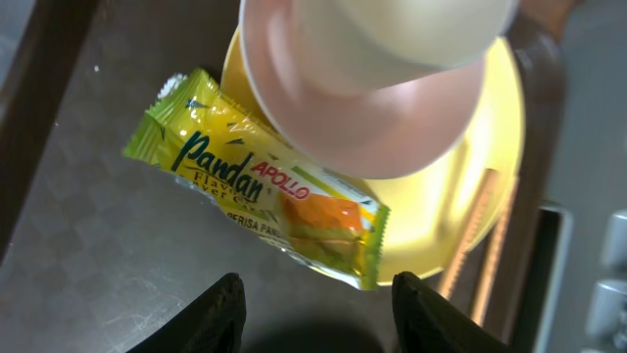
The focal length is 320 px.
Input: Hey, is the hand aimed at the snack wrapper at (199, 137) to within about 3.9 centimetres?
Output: No
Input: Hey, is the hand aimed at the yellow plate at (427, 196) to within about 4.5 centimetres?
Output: No
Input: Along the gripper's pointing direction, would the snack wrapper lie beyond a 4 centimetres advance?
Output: Yes
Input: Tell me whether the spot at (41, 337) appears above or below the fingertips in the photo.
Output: Below
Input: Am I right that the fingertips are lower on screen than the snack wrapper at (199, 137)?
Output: Yes
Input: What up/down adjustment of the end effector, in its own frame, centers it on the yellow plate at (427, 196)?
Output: 2.7 centimetres down
